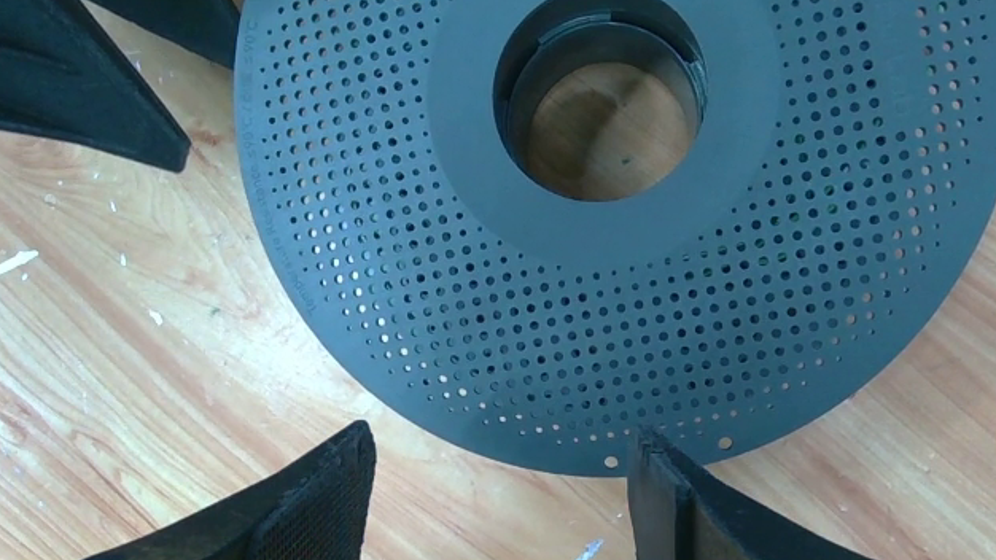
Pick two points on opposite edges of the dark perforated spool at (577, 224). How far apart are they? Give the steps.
Physical span ≈ 18.7 cm
Edge pixels: (258, 224), (985, 224)
Apparent span = 985 - 258 = 727 px
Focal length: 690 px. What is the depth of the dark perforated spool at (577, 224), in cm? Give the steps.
Depth = focal length × physical span / apparent span = 690 × 18.7 / 727 = 17.7 cm
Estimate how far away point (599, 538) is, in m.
0.252
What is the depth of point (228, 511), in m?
0.095
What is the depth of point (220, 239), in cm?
26.3
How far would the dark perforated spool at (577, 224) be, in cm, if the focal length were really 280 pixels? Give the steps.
Depth = focal length × physical span / apparent span = 280 × 18.7 / 727 = 7.2 cm
